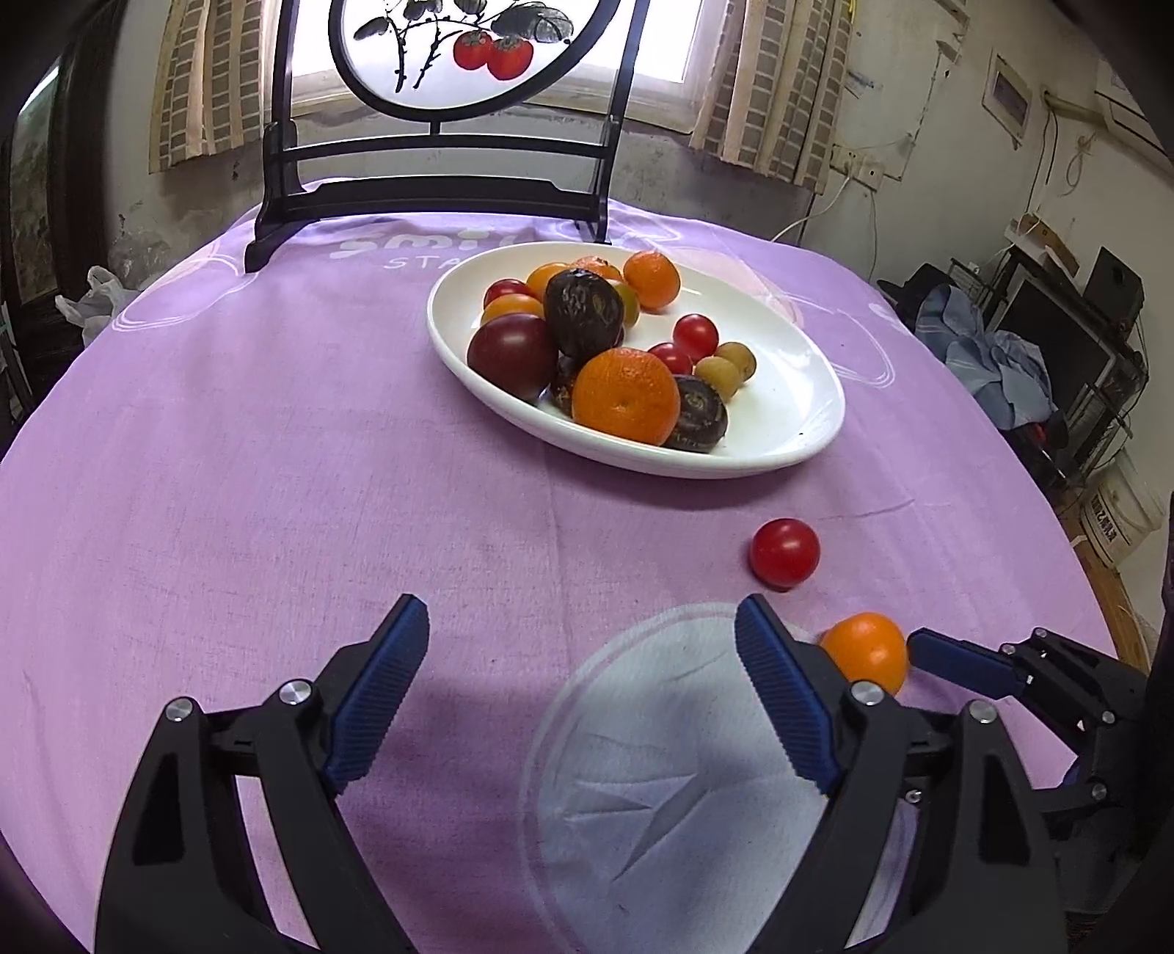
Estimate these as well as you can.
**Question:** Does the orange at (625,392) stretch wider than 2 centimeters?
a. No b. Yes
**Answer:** b

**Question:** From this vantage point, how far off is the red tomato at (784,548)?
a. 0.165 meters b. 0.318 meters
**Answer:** a

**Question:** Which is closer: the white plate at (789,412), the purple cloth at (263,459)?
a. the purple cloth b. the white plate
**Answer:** a

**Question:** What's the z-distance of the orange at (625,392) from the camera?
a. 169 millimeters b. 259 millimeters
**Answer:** a

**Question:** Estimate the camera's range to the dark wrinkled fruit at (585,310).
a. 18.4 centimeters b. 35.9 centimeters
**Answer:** a

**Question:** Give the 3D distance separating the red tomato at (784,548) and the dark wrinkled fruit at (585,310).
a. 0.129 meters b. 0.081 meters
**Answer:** a

